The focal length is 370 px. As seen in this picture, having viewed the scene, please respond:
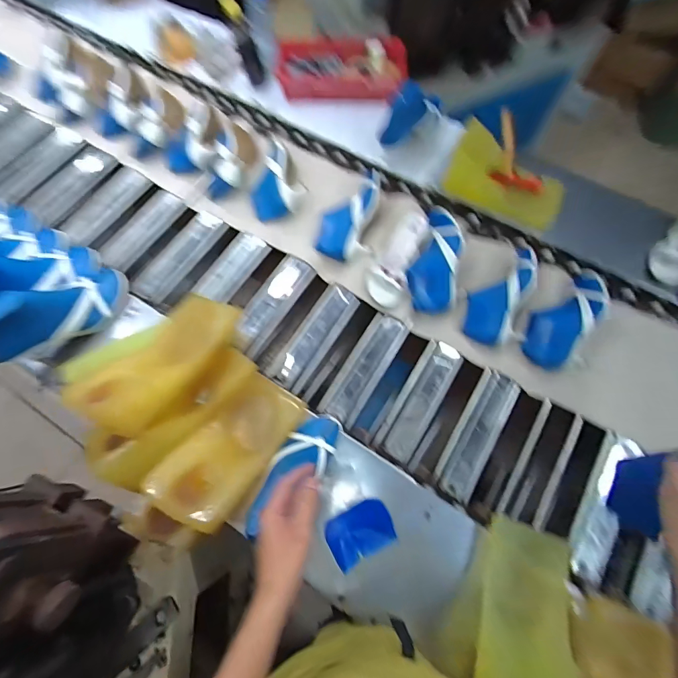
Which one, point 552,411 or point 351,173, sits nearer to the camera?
point 552,411

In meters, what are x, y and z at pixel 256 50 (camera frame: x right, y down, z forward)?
(-0.212, -0.742, 0.961)

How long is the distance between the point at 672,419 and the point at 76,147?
1.47 m

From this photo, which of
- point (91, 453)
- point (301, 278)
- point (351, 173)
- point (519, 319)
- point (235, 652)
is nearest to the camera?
point (235, 652)

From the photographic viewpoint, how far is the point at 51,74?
1.00 m

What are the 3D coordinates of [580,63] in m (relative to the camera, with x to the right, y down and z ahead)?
(0.782, -0.893, 1.211)

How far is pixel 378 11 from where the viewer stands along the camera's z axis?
1.08 meters

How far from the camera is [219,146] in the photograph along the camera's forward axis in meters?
0.92

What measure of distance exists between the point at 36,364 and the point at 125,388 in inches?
13.17

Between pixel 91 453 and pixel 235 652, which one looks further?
pixel 91 453

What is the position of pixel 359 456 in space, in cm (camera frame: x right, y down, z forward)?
(3.9, 22.2, 70.4)

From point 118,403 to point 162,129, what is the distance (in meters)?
0.73

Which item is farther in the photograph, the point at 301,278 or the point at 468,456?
the point at 301,278

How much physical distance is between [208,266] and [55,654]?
2.318 feet

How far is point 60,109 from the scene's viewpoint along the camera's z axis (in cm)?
101.7

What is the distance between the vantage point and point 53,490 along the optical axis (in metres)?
0.54

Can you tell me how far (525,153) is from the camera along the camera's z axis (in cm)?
140.3

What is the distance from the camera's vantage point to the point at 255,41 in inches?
37.48

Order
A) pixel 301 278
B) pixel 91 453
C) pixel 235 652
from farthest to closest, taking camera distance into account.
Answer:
pixel 301 278 → pixel 91 453 → pixel 235 652

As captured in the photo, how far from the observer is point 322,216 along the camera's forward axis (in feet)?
2.85

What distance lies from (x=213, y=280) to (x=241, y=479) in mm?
465

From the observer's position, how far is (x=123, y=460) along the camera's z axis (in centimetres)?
60.8

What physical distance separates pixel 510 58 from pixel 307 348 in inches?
40.27
